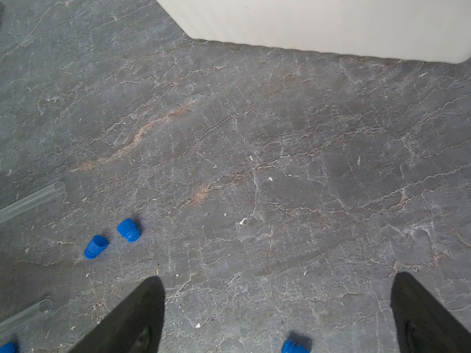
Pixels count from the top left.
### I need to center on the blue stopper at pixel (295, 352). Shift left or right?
right

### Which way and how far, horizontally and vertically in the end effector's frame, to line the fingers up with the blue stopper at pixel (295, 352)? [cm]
1.5cm right, 14.3cm down

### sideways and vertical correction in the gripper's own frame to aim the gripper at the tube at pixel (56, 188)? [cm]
27.0cm left, 10.2cm down

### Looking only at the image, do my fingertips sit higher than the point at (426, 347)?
yes

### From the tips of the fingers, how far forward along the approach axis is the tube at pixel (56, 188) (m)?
0.206m

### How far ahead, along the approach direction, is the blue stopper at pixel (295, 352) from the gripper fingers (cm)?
5.8cm

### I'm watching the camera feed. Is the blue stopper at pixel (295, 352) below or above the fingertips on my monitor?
below

